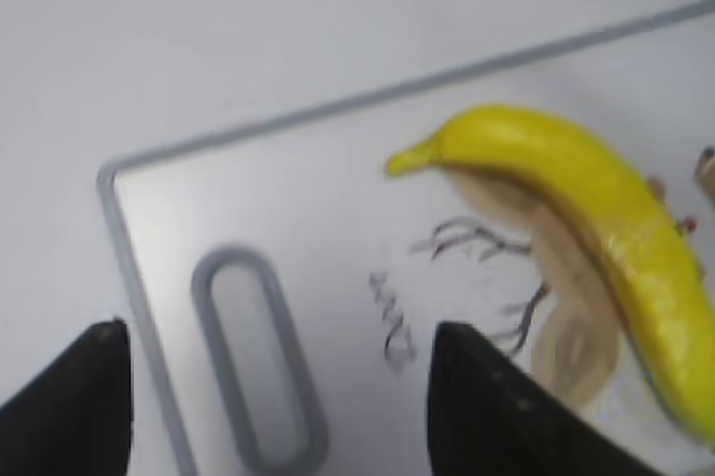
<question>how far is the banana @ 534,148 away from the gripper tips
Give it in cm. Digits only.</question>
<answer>24.4</answer>
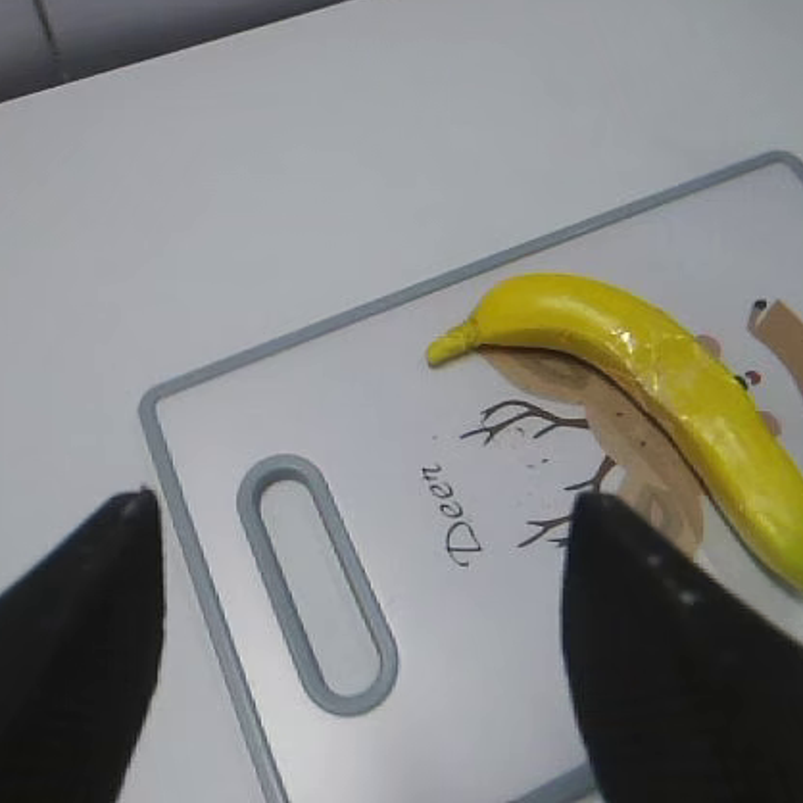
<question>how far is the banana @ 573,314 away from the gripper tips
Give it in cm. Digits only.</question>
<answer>31.9</answer>
